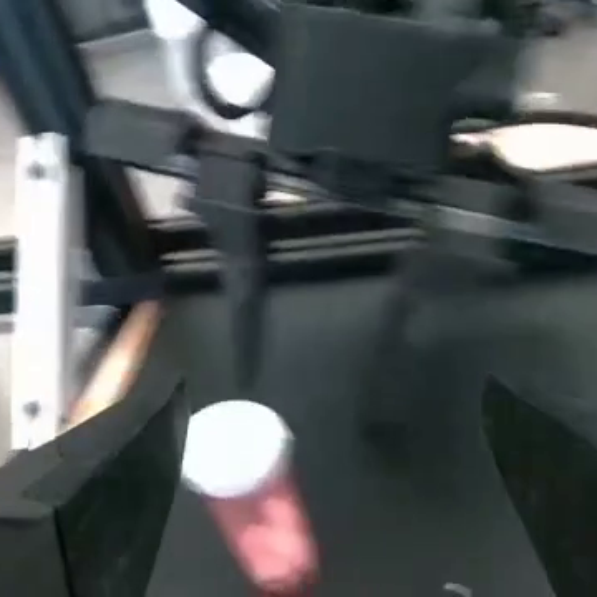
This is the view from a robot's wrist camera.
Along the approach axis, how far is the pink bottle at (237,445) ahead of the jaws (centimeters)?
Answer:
2.3 centimeters.
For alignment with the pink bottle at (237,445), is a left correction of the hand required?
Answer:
Yes.
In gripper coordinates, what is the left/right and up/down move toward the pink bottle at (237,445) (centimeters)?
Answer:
2.2 centimeters left / 2.9 centimeters down.
